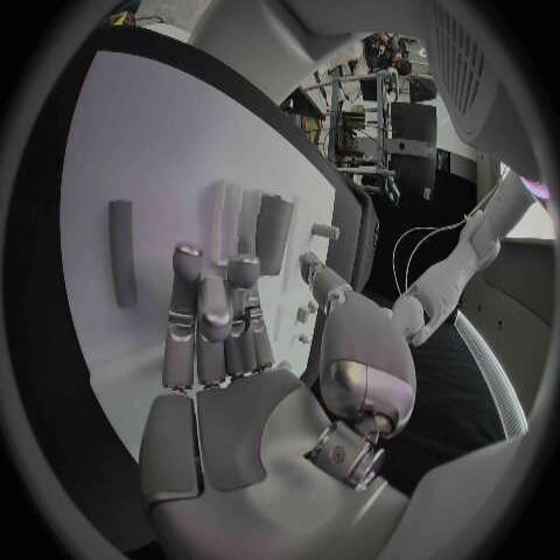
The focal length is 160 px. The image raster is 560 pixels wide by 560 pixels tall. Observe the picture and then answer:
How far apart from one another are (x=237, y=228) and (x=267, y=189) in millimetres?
55

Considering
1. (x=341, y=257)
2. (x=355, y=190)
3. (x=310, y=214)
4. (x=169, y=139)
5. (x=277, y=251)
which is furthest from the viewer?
(x=355, y=190)

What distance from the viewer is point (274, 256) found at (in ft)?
0.500

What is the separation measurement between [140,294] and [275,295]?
0.523 ft

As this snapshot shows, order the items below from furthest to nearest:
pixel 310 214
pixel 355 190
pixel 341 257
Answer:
pixel 355 190 > pixel 341 257 > pixel 310 214

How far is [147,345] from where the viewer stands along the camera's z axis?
93 millimetres

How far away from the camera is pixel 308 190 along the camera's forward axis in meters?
0.223

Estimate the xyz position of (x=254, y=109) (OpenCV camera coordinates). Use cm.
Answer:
(-2.1, -13.6, 12.1)

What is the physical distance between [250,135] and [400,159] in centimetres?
116.8

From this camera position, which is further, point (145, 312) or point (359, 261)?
point (359, 261)

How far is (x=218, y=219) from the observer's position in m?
0.120

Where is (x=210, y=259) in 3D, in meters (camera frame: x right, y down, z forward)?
(-0.056, -0.013, 0.127)

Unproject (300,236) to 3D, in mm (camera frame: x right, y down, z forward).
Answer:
(36, -49, 225)

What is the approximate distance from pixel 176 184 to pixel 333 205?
309 mm

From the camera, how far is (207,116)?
91mm

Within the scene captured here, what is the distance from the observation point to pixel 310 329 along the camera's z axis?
1.181ft

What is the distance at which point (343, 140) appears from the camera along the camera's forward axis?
92.4 cm

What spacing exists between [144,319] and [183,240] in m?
0.056

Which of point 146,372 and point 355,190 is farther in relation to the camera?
point 355,190

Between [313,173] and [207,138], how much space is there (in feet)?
0.583

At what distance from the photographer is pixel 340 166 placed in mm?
1006

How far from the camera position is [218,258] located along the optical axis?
127mm

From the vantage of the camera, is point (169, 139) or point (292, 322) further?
point (292, 322)
